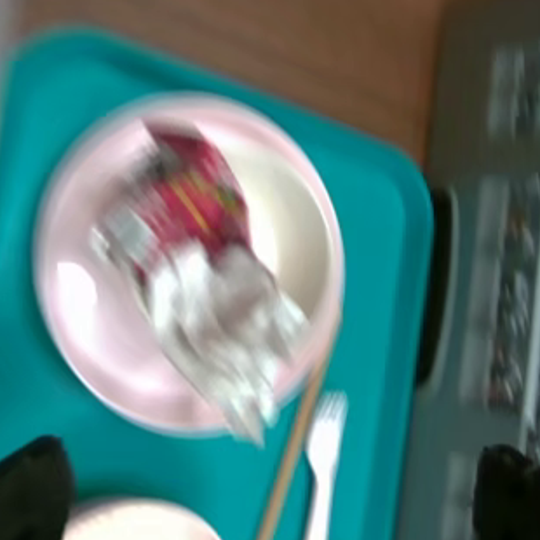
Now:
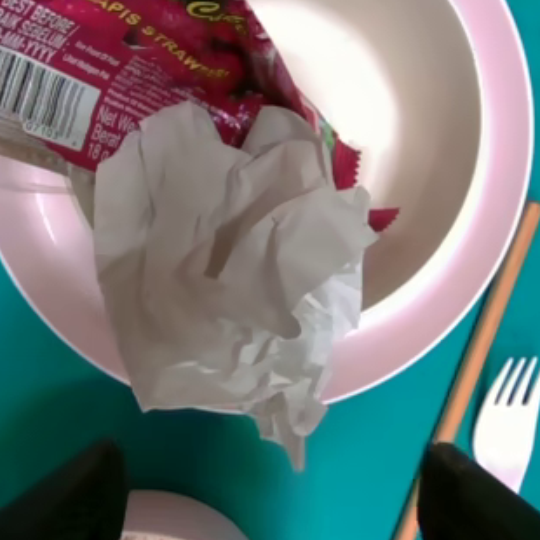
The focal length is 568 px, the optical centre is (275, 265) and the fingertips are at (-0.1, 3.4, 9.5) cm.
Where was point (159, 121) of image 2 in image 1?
[183, 251]
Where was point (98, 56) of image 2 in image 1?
[163, 217]
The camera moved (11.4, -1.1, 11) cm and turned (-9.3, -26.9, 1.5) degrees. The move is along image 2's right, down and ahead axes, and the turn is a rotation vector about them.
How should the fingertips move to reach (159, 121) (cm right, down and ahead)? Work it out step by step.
Match in image 1: (183, 251)
Lens distortion: small
With the camera's turn undone = (183, 251) rotated by (9.3, 26.9, -1.5) degrees = (456, 152)
Shift in x = 456 - 159 = 297 px
Pixels from centre = 456 - 275 = 181 px
Depth = (focal length * move right - pixels from centre * move ahead) / shift = (568 * 11.4 - 181 * 11) / 297 = (6475.2 - 1991) / 297 = 4484.2 / 297 = 15.1 cm
Right of the camera = (x - centre x) * depth / focal length = (159 - 275) * 15.1 / 568 = -3.1 cm
Down from the camera = (y - centre y) * depth / focal length = (121 - 265) * 15.1 / 568 = -3.8 cm
From the fingertips = (right, down, depth) - fingertips = (-3.1, -3.8, 15.1) - (-0.1, 3.4, 9.5) = (-3.0, -7.2, 5.6) cm
Between the fingers? no
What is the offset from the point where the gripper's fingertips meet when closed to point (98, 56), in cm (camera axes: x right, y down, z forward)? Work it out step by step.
Match in image 1: (163, 217)
Lens distortion: small
With the camera's turn undone = (163, 217) rotated by (9.3, 26.9, -1.5) degrees = (434, 118)
Shift in x = 434 - 98 = 336 px
Pixels from centre = 434 - 275 = 159 px
Depth = (focal length * move right - pixels from centre * move ahead) / shift = (568 * 11.4 - 159 * 11) / 336 = (6475.2 - 1749) / 336 = 4726.2 / 336 = 14.1 cm
Right of the camera = (x - centre x) * depth / focal length = (98 - 275) * 14.1 / 568 = -4.4 cm
Down from the camera = (y - centre y) * depth / focal length = (56 - 265) * 14.1 / 568 = -5.2 cm
From the fingertips = (right, down, depth) - fingertips = (-4.4, -5.2, 14.1) - (-0.1, 3.4, 9.5) = (-4.3, -8.6, 4.6) cm
Between the fingers? no
